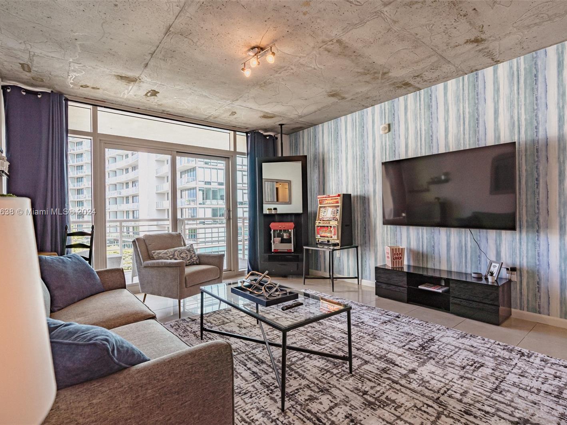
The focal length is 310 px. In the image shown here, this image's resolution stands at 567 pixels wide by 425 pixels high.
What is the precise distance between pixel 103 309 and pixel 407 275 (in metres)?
3.02

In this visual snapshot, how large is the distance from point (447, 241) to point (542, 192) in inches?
40.2

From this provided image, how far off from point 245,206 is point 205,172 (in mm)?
963

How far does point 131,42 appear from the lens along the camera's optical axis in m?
2.67

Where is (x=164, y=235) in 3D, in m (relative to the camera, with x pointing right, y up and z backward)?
(-1.47, -0.28, -3.84)

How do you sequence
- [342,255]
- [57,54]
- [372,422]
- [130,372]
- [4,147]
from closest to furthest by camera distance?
[130,372]
[372,422]
[57,54]
[4,147]
[342,255]

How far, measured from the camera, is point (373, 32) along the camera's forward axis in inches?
102

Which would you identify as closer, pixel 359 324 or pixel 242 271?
pixel 359 324

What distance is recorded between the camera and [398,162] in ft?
12.8

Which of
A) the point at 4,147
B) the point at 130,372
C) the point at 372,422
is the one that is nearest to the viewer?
the point at 130,372

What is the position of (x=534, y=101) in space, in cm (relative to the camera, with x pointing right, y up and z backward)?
(240, 106, -291)

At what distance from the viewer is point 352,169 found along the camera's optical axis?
185 inches

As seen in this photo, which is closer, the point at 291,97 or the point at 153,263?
the point at 153,263

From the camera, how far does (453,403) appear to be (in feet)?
5.67

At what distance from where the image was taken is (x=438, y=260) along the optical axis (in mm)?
3648

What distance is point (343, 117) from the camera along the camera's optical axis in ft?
15.8

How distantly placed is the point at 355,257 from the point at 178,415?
154 inches

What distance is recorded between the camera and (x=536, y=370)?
2.05 m

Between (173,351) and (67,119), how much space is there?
3.58 meters

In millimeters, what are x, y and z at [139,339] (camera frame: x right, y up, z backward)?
(-783, -690, -1687)

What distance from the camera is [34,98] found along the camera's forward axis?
3.55 m

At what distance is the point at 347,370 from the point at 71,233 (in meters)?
3.36

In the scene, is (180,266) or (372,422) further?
(180,266)
